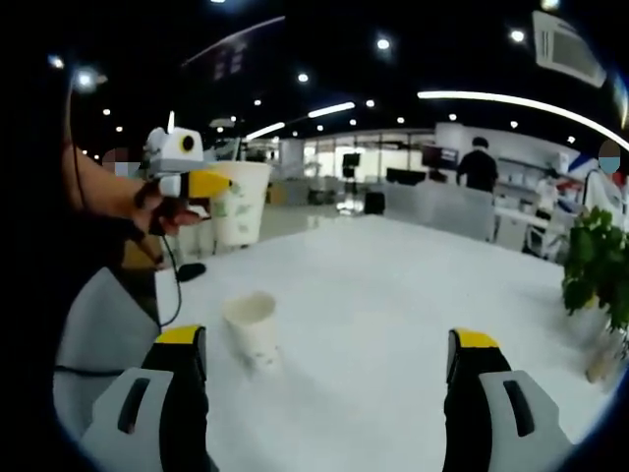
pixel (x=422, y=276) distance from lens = 0.54 m
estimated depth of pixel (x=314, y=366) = 0.27 m
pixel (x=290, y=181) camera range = 5.38 m
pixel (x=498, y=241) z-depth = 1.96 m
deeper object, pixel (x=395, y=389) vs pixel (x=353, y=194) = pixel (x=353, y=194)
